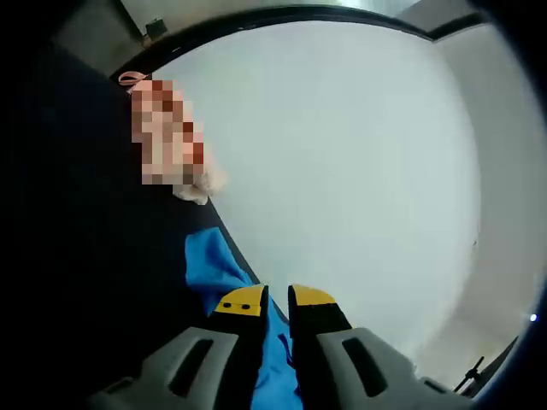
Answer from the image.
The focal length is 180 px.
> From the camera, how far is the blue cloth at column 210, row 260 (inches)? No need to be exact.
It's about 7 inches away.
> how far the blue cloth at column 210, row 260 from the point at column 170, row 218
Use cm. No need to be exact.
It comes to 6 centimeters.
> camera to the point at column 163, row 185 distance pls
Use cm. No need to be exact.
Looks like 18 centimeters.
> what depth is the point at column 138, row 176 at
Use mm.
Somewhere near 130 millimeters.
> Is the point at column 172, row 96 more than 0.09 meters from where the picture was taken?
Yes.
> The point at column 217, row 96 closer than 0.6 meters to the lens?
Yes.
